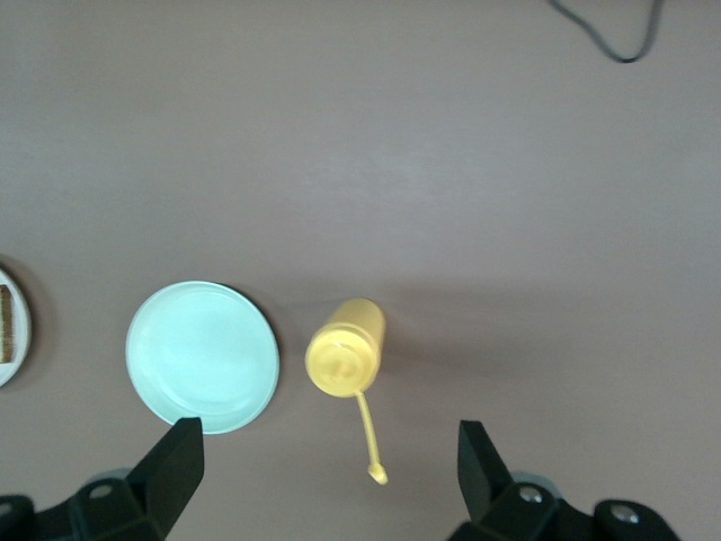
The mint-green plate seen at (201, 346) lies roughly forty-five centimetres from the fingertips.
The yellow squeeze bottle seen at (344, 349) lies roughly twenty-one centimetres from the fingertips.
